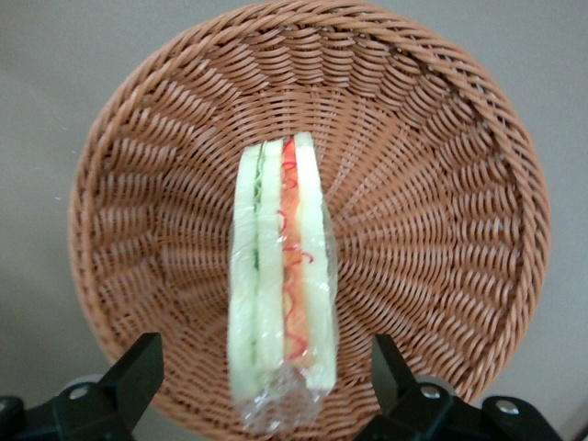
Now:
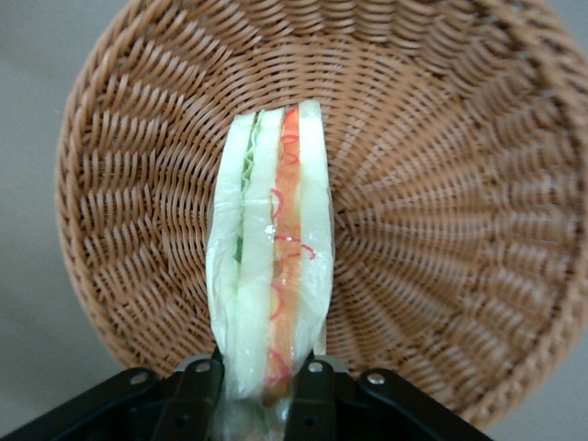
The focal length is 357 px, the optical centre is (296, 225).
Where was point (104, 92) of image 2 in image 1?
[127, 122]
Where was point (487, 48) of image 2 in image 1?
[455, 115]
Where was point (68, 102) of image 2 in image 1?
[92, 128]
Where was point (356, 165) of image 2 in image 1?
[345, 199]
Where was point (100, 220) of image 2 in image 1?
[109, 236]
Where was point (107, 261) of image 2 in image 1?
[112, 274]
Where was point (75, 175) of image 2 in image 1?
[92, 194]
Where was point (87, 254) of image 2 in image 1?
[95, 267]
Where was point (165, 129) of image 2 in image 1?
[174, 154]
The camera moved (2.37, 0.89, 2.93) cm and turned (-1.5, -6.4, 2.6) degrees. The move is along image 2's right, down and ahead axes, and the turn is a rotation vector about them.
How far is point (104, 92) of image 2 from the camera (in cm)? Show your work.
Match in image 1: (127, 122)
Lens distortion: small
Without the rotation = (127, 122) rotated by (1.5, 6.4, -2.6) degrees = (168, 123)
Parallax in x = 168 − 104 = 64 px
Pixels from centre = 168 − 296 = -128 px
Depth = (focal length × move right − pixels from centre × move ahead) ÷ parallax = (357 × 2.37 − (-128) × 2.93) ÷ 64 = (846.09 − (-375.04)) ÷ 64 = 1221.13 ÷ 64 = 19.1 cm
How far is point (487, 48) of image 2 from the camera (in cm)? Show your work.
Match in image 1: (455, 115)
Lens distortion: small
Without the rotation = (455, 115) rotated by (1.5, 6.4, -2.6) degrees = (501, 89)
Parallax in y = 89 − 48 = 41 px
Pixels from centre = 89 − 225 = -136 px
Depth = (focal length × move down − pixels from centre × move ahead) ÷ parallax = (357 × 0.89 − (-136) × 2.93) ÷ 41 = (317.73 − (-398.48)) ÷ 41 = 716.21 ÷ 41 = 17.5 cm
